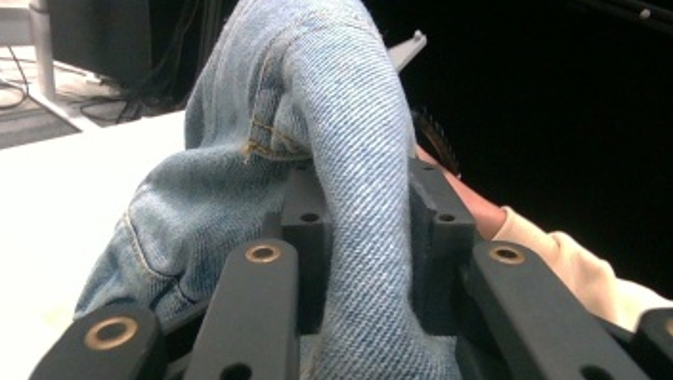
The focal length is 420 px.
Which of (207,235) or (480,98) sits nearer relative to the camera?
(207,235)

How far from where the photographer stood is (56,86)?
2.02 meters

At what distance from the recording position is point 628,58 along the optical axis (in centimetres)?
92.5

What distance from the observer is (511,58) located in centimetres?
107.1

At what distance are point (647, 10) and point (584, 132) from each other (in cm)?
28.2

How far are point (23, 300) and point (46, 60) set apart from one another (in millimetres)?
1853

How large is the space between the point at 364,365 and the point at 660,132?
44.62 inches

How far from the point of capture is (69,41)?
191.7 cm

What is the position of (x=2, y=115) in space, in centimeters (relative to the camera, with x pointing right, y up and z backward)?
(-139.4, 31.1, -172.4)

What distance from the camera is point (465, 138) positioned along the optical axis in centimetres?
121.5

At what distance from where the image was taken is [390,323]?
7.9cm

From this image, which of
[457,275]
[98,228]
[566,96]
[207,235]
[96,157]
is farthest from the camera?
[566,96]

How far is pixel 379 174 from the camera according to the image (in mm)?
89

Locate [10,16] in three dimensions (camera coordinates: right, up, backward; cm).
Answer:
(-127.3, 67.9, -162.4)

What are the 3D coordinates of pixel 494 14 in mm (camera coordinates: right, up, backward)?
(399, 445, -1061)

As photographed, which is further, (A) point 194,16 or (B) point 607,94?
(A) point 194,16

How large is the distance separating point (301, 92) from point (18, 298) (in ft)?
1.16

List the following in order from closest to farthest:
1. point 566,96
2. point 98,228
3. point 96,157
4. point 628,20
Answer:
point 98,228, point 96,157, point 628,20, point 566,96

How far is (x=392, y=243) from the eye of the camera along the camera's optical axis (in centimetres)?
8.5

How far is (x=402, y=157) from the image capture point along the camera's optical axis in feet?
0.31

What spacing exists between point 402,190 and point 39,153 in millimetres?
548

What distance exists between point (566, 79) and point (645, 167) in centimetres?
27.4

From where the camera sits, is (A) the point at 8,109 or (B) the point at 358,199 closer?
(B) the point at 358,199
